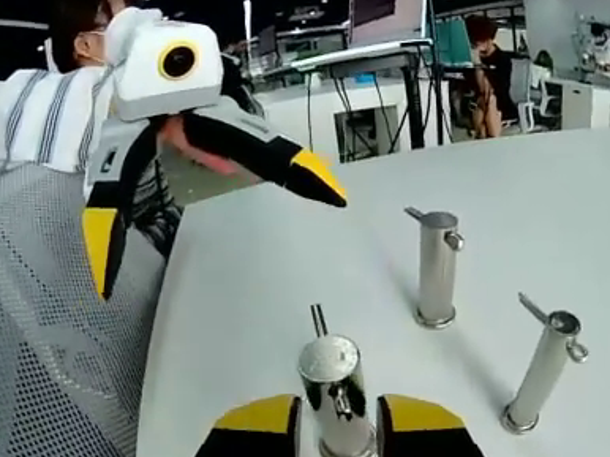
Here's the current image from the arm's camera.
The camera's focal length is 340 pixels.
Q: How far does the point at (545, 37) lie from the point of view of this shot?
A: Around 3664 mm
Q: How far off is the point at (558, 361) from whoever took this picture?
A: Around 82 mm
Q: Range to the point at (399, 328)?
A: Around 183 mm
